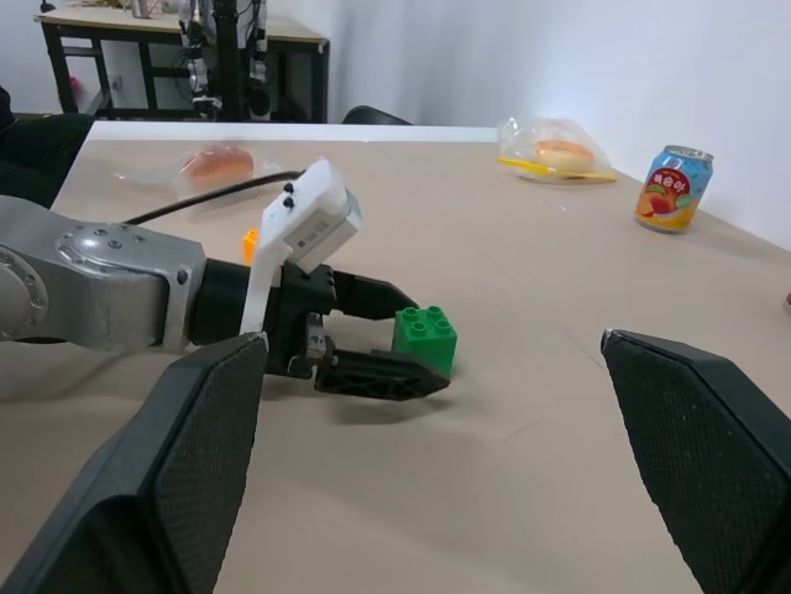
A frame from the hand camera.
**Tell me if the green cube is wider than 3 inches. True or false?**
False

